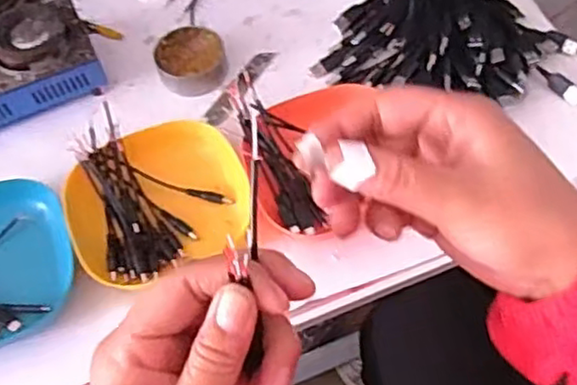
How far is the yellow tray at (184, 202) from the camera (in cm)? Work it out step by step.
Endpoints: (69, 234), (244, 165)
Real span: about 15.5 cm
Span in the image = sqrt((244 - 69)^2 + (234 - 165)^2) = 188 px
Focal length: about 670 px
Depth = focal length * real span / span in the image = 670 * 15.5 / 188 = 55.2 cm
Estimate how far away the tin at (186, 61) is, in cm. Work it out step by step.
Endpoints: (154, 61), (227, 61)
Real span: about 6.8 cm
Span in the image = 227 - 154 = 73 px
Depth = focal length * real span / span in the image = 670 * 6.8 / 73 = 62.4 cm
